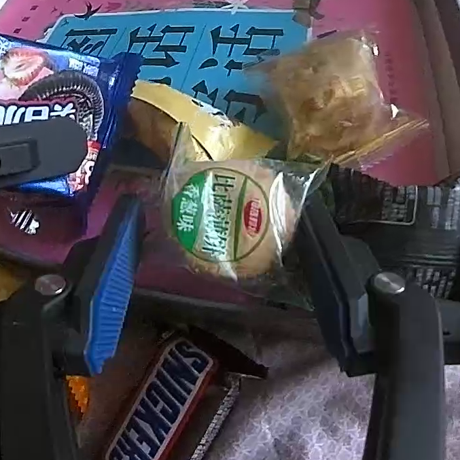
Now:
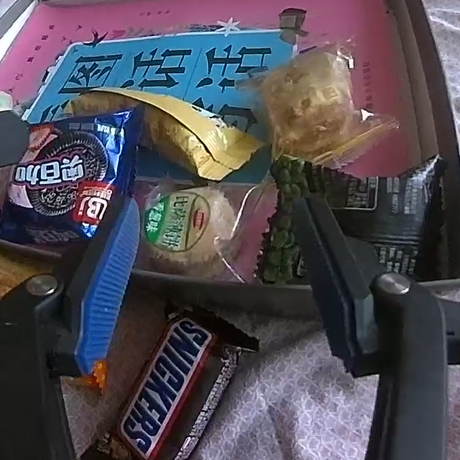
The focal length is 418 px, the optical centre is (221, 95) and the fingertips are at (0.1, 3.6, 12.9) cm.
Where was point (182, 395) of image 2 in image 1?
[177, 427]
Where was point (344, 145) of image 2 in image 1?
[369, 144]
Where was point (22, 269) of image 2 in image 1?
out of view
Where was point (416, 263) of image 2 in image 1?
[452, 286]
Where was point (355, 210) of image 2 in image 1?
[389, 225]
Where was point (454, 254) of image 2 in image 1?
out of view
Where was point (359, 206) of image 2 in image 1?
[395, 219]
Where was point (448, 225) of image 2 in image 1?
out of view
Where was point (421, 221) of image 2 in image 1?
out of view
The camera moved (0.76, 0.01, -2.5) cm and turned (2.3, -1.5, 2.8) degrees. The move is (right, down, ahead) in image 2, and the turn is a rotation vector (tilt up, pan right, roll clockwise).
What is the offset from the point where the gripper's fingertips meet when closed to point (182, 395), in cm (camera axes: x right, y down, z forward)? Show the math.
In image 1: (177, 427)
Lens distortion: too large to triangulate
Estimated depth ≈ 11.5 cm
Right of the camera ≈ -1.3 cm
Down from the camera ≈ 10.2 cm
From the fingertips = (right, down, depth) - fingertips = (-1.3, 10.2, 11.5) - (0.1, 3.6, 12.9) = (-1.4, 6.6, -1.4) cm
Would the fingertips close on that exact spot? no
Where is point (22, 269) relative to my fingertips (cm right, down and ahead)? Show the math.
In image 1: out of view, so can't triangulate
Estimated depth ≈ 14.1 cm
Right of the camera ≈ -7.8 cm
Down from the camera ≈ 6.9 cm
From the fingertips = (right, down, depth) - fingertips = (-7.8, 6.9, 14.1) - (0.1, 3.6, 12.9) = (-7.9, 3.3, 1.2) cm
Would the fingertips close on that exact spot? no
